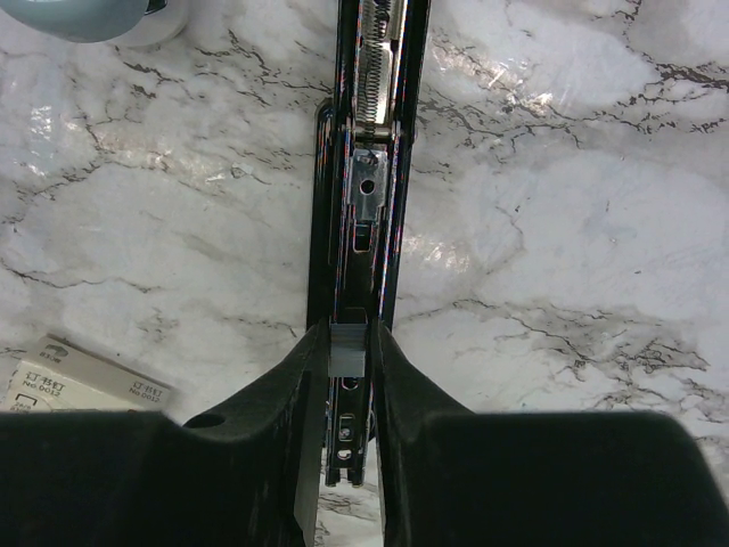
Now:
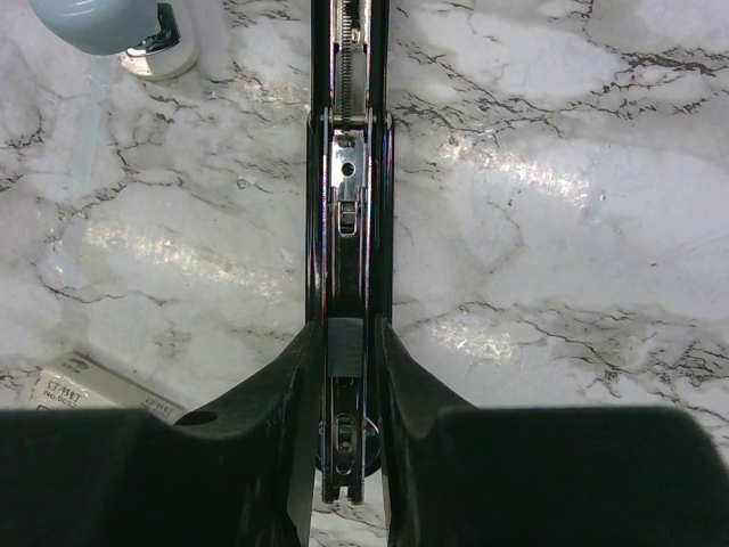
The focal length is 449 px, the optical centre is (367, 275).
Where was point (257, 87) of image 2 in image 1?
[258, 64]
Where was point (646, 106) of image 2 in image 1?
[667, 122]
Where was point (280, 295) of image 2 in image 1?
[275, 287]
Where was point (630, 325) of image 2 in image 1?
[605, 323]
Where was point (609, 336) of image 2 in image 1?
[585, 332]
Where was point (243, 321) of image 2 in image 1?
[234, 310]
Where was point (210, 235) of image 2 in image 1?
[199, 224]
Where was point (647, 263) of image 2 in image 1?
[632, 271]
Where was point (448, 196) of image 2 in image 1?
[457, 199]
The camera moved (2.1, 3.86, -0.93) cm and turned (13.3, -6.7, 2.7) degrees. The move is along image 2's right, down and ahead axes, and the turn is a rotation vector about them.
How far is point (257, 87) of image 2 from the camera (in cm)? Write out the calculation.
Same point in image 1: (258, 64)
Lens distortion: small
Corrected for the turn = (258, 64) rotated by (-13.3, 6.7, -2.7) degrees = (312, 187)
Disparity in y = 187 − 87 = 100 px
Pixels from centre = 187 − 275 = -88 px
Depth = (focal length × move down − pixels from centre × move ahead) ÷ disparity = (449 × 3.86 − (-88) × (-0.93)) ÷ 100 = (1733.14 − 81.84) ÷ 100 = 1651.3 ÷ 100 = 16.5 cm
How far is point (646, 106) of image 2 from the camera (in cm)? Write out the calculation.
Same point in image 1: (667, 122)
Lens distortion: small
Corrected for the turn = (667, 122) rotated by (-13.3, 6.7, -2.7) degrees = (724, 208)
Disparity in y = 208 − 106 = 102 px
Pixels from centre = 208 − 275 = -67 px
Depth = (focal length × move down − pixels from centre × move ahead) ÷ disparity = (449 × 3.86 − (-67) × (-0.93)) ÷ 102 = (1733.14 − 62.31) ÷ 102 = 1670.83 ÷ 102 = 16.4 cm
